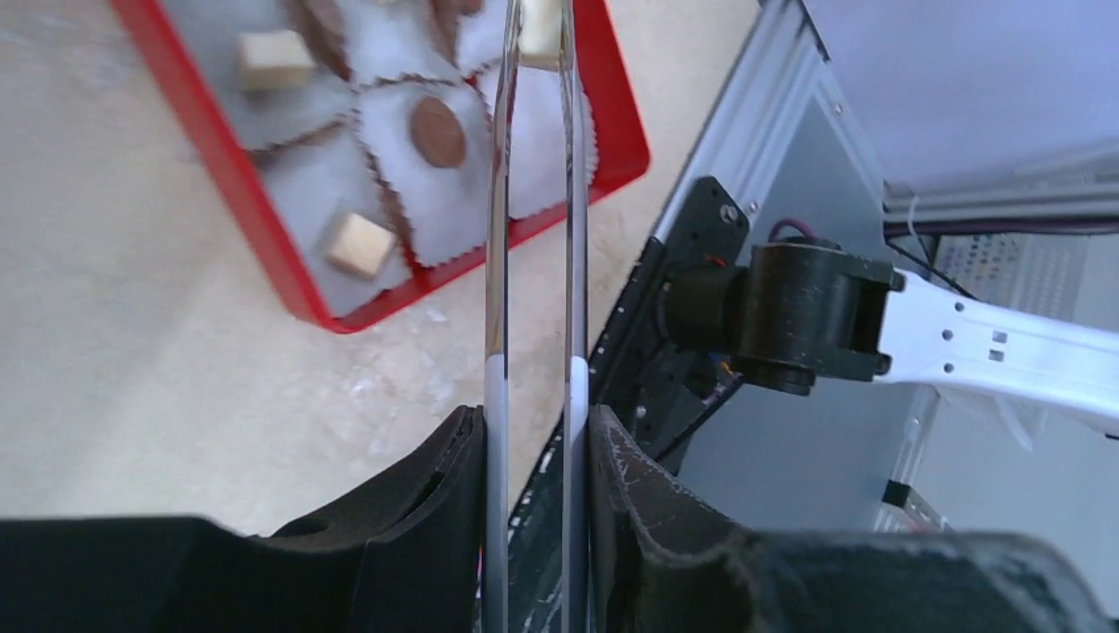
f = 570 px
Is the gripper opening of 4 cm too narrow to fit around the chocolate at pixel (437, 132)? Yes or no? No.
Direction check: does moving the red box at pixel (623, 145) to the tan block at pixel (277, 62) mean going left or right in the image? Left.
In this photo, with respect to the red box at pixel (623, 145), does the chocolate at pixel (437, 132) appear left or right? Left.
